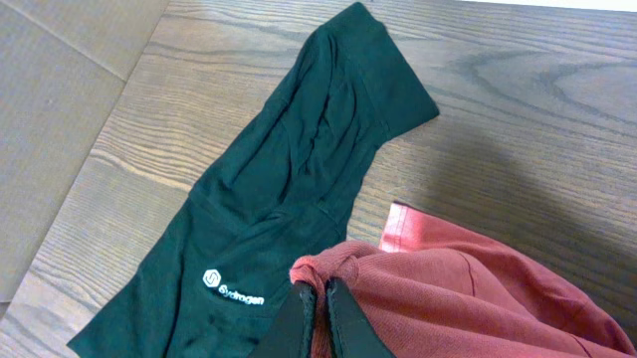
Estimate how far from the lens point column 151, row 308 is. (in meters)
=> 0.400 m.
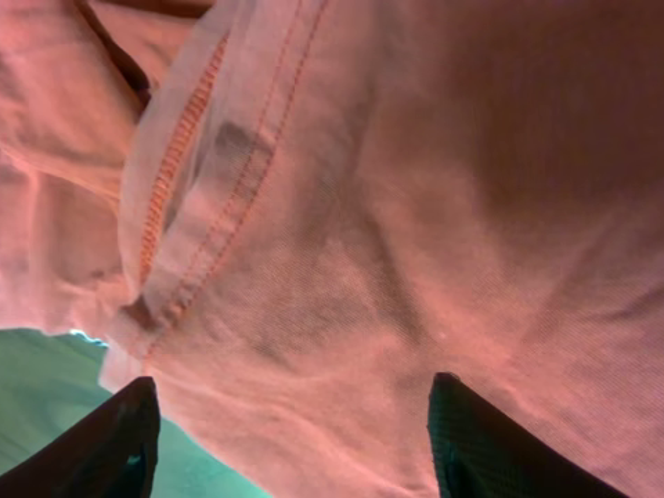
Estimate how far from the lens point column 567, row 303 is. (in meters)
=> 0.134 m.
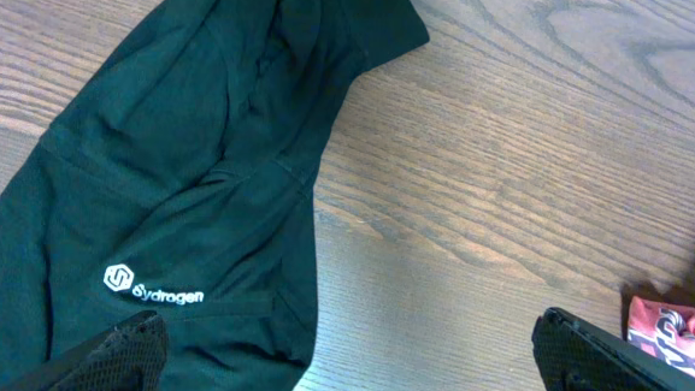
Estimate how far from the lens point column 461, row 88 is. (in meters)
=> 0.361 m.
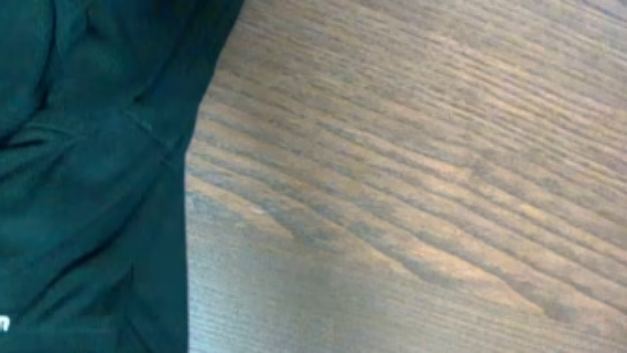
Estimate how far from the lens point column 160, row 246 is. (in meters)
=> 0.323 m.
